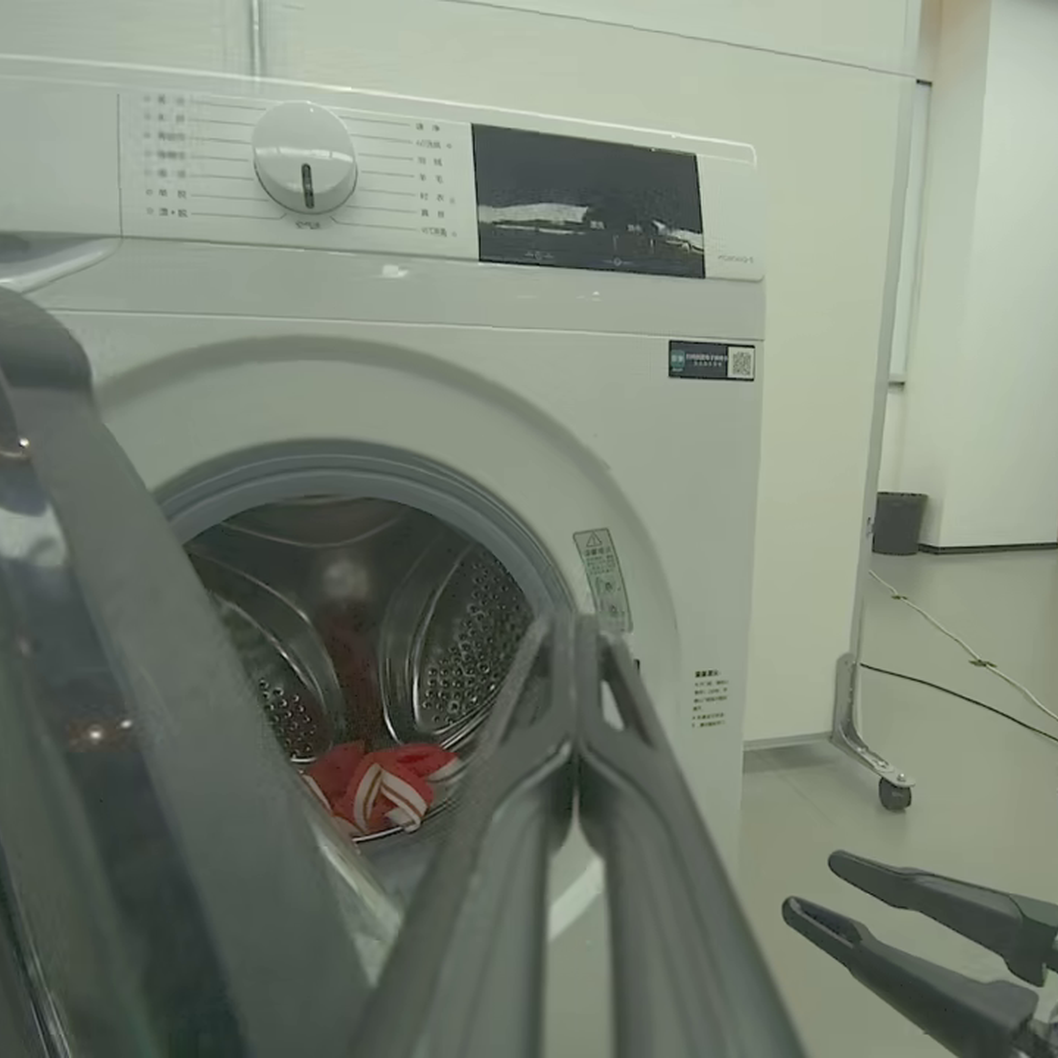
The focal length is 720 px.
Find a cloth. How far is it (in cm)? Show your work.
Location: (373, 788)
Edge pixels: (383, 750), (383, 829)
Span in pixels = 829 - 750 = 79 px
Actual span ≈ 6.3 cm
Depth = focal length × actual span / span in pixels = 720 × 6.3 / 79 = 57.4 cm
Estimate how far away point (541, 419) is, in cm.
42.6
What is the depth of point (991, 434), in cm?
321.6
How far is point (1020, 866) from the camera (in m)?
1.082
